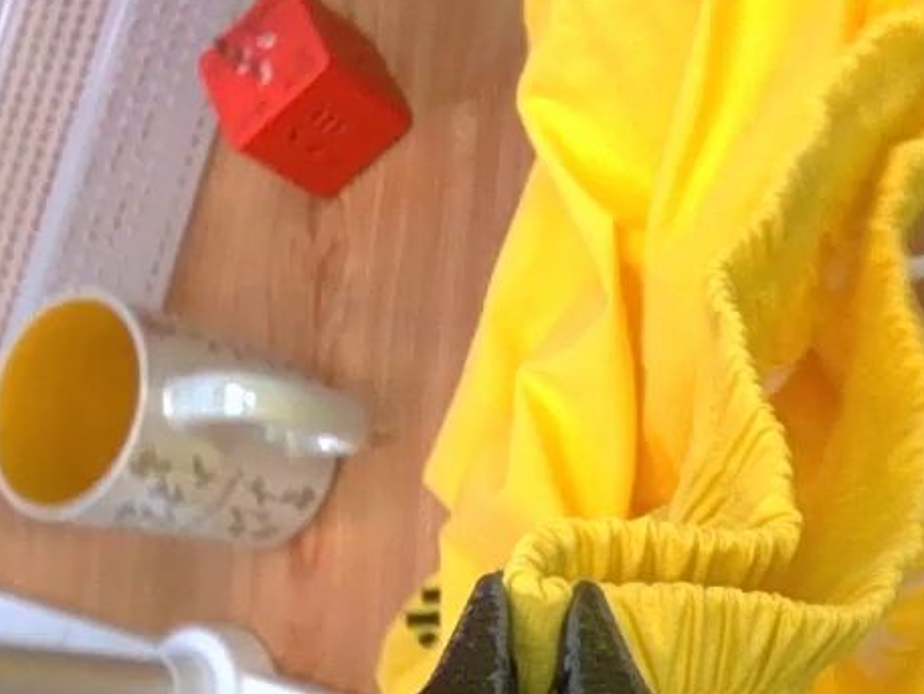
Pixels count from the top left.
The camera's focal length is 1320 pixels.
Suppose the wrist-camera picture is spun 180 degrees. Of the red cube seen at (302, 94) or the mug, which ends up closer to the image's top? the mug
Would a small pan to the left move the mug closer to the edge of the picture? no
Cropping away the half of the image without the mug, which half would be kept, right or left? left
